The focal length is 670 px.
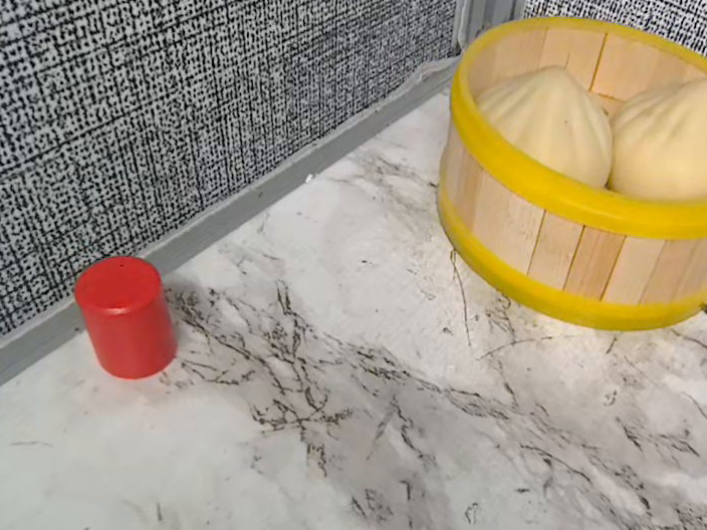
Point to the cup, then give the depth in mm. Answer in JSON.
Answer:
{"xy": [127, 315], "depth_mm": 258}

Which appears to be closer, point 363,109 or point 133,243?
point 133,243

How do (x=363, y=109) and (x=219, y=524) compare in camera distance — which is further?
(x=363, y=109)

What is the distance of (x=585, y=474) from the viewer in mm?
250

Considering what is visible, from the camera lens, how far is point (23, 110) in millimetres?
326

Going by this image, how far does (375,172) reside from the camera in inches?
14.99

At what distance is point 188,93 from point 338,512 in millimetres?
241

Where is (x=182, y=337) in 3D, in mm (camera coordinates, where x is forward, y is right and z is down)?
(295, -69, 30)

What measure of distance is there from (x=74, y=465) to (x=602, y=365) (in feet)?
0.709

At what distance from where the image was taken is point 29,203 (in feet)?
1.133

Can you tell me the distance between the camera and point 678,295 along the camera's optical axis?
0.298 meters

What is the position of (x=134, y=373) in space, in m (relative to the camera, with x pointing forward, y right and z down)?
(0.277, -0.084, 0.042)

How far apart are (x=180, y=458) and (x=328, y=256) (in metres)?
0.118

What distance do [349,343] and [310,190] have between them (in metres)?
0.103

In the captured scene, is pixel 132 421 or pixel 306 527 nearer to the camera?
pixel 306 527

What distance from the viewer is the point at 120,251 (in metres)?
0.399

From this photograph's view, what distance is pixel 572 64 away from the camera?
39.2 centimetres

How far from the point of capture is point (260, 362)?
0.286 metres
